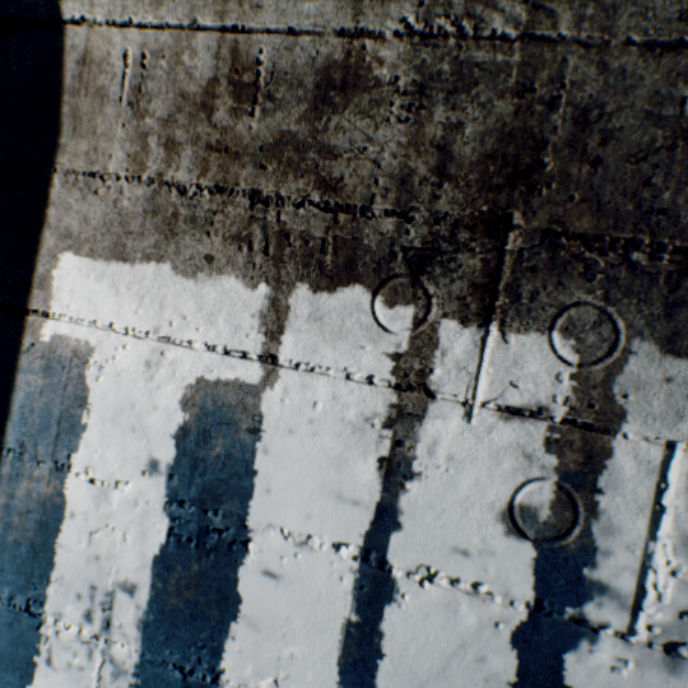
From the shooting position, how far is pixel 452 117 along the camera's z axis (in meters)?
0.95

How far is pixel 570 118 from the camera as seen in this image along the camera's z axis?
0.92 metres

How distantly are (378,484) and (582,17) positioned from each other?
0.93 metres

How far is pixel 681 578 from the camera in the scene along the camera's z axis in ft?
2.85

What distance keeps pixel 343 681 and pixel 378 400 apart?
551 millimetres

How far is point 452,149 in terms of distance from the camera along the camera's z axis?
3.12ft

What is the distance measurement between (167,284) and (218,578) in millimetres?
632

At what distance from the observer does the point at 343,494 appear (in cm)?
96

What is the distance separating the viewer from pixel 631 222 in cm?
90

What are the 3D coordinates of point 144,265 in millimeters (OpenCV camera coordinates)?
(-443, -173, 1041)

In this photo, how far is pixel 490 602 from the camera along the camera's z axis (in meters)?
0.91

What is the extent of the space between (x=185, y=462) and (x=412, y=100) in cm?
87

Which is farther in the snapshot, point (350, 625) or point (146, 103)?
point (146, 103)

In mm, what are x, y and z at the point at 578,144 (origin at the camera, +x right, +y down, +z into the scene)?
(419, -360, 916)

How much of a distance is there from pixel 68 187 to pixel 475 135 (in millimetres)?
893

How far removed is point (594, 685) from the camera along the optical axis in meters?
0.88

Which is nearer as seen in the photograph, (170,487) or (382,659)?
(382,659)

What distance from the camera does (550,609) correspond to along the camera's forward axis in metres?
0.90

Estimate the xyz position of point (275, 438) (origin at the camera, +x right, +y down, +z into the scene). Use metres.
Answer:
(-0.14, 0.19, 0.98)

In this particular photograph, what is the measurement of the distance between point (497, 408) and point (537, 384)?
0.08m

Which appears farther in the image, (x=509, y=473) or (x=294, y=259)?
(x=294, y=259)
